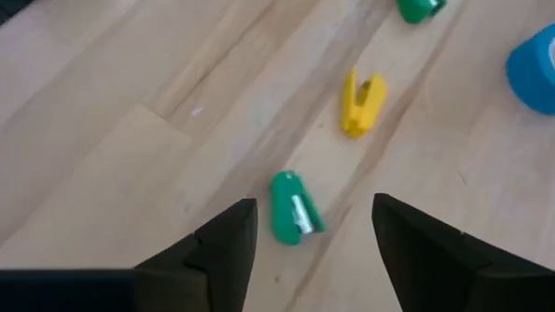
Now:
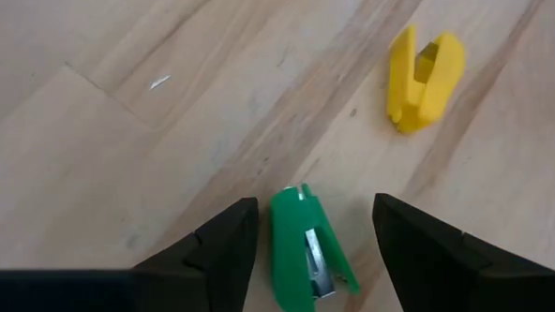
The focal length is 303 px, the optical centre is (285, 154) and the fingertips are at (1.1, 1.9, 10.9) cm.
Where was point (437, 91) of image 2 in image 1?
[369, 111]
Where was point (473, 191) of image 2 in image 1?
[399, 172]
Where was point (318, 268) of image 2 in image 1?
[300, 217]
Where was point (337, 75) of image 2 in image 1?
[310, 100]
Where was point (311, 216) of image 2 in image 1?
[297, 188]
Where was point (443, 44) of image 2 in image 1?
[374, 81]
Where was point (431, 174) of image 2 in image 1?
[372, 162]
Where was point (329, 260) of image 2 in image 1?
[308, 214]
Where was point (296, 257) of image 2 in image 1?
[286, 210]
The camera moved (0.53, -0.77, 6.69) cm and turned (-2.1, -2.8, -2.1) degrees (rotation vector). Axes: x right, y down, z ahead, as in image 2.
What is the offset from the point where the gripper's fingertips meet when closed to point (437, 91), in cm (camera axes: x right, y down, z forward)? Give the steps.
Match in image 1: (369, 111)
Lens distortion: small
With the camera's turn undone = (369, 111) rotated by (2.1, 2.8, 2.1) degrees = (387, 102)
Parallax in x = 387 - 437 = -50 px
Pixels from centre = 387 - 285 = 102 px
Depth = (focal length * move right - pixels from centre * move ahead) / parallax = (303 * 0.53 - 102 * 6.69) / (-50) = (160.59 - 682.38) / (-50) = -521.79 / (-50) = 10.4 cm
Right of the camera = (x - centre x) * depth / focal length = (437 - 285) * 10.4 / 303 = 5.2 cm
Down from the camera = (y - centre y) * depth / focal length = (91 - 154) * 10.4 / 303 = -2.2 cm
From the fingertips = (right, down, depth) - fingertips = (5.2, -2.2, 10.4) - (1.1, 1.9, 10.9) = (4.1, -4.1, -0.5) cm
Between the fingers? no
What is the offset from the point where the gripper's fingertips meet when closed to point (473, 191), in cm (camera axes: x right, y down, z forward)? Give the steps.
Match in image 1: (399, 172)
Lens distortion: small
With the camera's turn undone = (399, 172) rotated by (2.1, 2.8, 2.1) degrees = (415, 166)
Parallax in x = 415 - 473 = -58 px
Pixels from centre = 415 - 285 = 130 px
Depth = (focal length * move right - pixels from centre * move ahead) / parallax = (303 * 0.53 - 130 * 6.69) / (-58) = (160.59 - 869.7) / (-58) = -709.11 / (-58) = 12.2 cm
Right of the camera = (x - centre x) * depth / focal length = (473 - 285) * 12.2 / 303 = 7.6 cm
Down from the camera = (y - centre y) * depth / focal length = (191 - 154) * 12.2 / 303 = 1.5 cm
From the fingertips = (right, down, depth) - fingertips = (7.6, 1.5, 12.2) - (1.1, 1.9, 10.9) = (6.5, -0.4, 1.3) cm
Between the fingers? no
